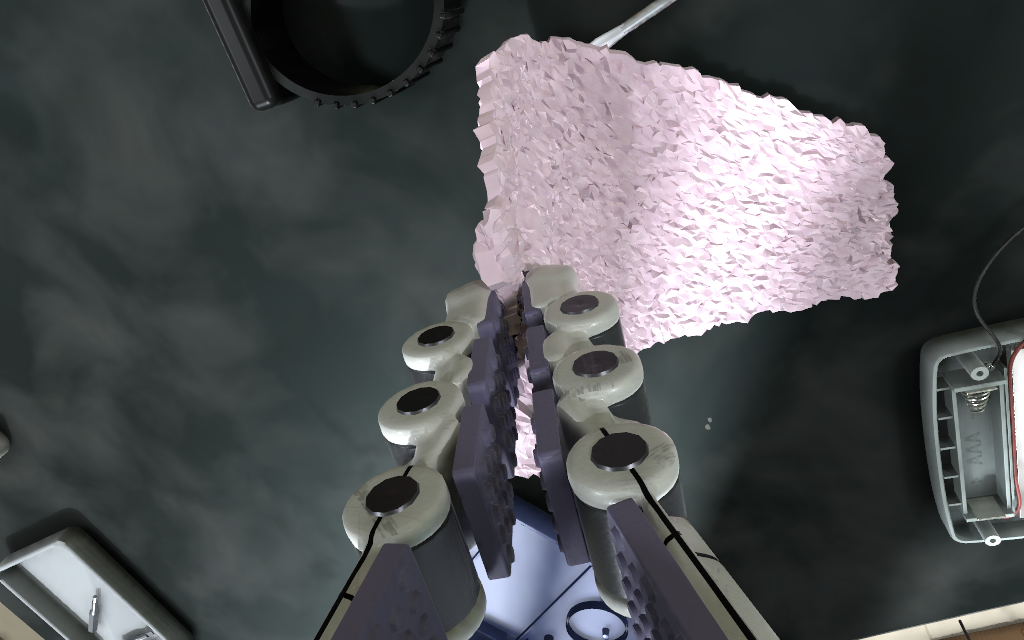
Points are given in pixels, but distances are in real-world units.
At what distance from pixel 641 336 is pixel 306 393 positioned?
0.432 feet

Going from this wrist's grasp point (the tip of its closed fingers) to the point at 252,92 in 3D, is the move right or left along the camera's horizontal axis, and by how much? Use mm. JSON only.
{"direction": "left", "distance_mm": 73}

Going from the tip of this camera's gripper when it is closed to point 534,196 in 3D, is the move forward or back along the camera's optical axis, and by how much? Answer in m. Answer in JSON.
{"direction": "forward", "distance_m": 0.028}

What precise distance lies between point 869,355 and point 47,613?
0.40 meters

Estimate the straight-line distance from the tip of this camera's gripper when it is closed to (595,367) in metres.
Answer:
0.04

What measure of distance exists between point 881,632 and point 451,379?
246 mm

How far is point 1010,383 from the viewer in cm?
20.4

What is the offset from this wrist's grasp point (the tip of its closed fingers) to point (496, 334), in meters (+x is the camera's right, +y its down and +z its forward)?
(-0.005, -0.003, -0.008)

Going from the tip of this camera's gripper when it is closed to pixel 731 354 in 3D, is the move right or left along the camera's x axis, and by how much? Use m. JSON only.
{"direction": "right", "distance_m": 0.071}

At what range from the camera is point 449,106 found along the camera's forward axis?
0.20 m

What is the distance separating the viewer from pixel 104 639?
14.30 inches

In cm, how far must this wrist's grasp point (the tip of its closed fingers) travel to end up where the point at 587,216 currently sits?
6.6

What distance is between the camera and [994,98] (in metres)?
0.18

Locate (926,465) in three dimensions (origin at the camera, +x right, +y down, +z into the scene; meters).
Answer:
(0.142, 0.050, 0.232)

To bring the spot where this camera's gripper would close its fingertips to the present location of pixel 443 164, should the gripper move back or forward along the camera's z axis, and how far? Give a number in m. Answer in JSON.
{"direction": "forward", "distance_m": 0.062}

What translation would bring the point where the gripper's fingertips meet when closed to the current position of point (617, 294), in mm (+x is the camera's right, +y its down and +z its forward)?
(31, -14, 62)

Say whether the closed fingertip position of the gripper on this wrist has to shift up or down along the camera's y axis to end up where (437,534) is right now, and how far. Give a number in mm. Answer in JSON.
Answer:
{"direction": "down", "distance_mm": 22}

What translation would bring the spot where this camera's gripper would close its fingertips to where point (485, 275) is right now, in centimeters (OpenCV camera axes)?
(-0.8, -1.6, 0.0)

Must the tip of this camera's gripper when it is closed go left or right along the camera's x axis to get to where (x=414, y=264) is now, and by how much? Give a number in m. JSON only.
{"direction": "left", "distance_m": 0.035}

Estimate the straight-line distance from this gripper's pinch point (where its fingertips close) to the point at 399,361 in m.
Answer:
0.11
